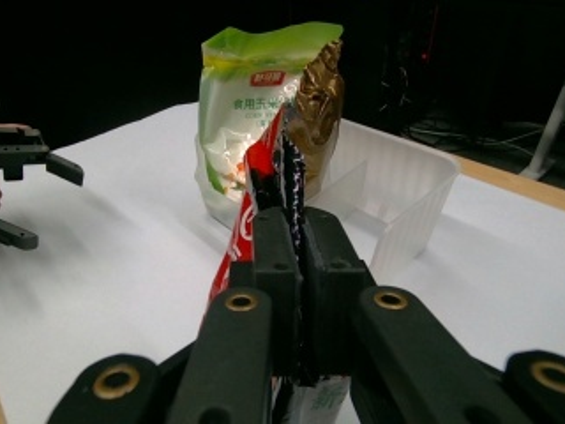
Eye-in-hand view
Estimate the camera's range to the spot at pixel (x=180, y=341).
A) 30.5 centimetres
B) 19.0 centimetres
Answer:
A
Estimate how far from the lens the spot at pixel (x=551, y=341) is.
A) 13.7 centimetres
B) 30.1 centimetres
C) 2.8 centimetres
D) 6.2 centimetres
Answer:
B
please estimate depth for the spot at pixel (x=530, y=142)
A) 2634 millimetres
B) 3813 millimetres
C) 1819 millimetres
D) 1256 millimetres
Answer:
C
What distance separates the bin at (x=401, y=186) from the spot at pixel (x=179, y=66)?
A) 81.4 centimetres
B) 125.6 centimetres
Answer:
B
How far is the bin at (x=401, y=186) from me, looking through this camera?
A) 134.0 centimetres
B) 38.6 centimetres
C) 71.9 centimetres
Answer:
B
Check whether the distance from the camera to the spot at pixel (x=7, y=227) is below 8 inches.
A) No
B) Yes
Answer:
A
